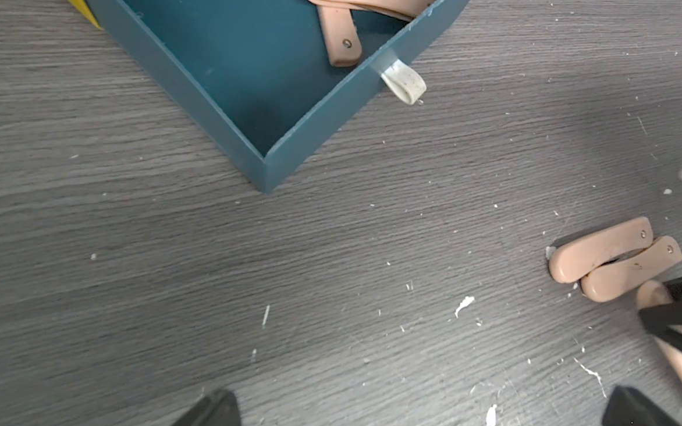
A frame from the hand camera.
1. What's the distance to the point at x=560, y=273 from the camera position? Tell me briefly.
9.5 in.
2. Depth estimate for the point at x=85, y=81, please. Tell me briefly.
Roughly 8.8 in from the viewpoint.
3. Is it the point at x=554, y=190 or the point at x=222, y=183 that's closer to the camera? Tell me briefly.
The point at x=222, y=183 is nearer the lens.
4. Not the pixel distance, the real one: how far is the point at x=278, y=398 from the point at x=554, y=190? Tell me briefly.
Straight line: 8.6 in.
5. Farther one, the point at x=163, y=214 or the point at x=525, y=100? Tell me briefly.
I'd go with the point at x=525, y=100.
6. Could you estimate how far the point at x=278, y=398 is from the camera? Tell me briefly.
It's about 8.1 in away.
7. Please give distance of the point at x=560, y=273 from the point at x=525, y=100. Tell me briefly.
Looks like 4.8 in.
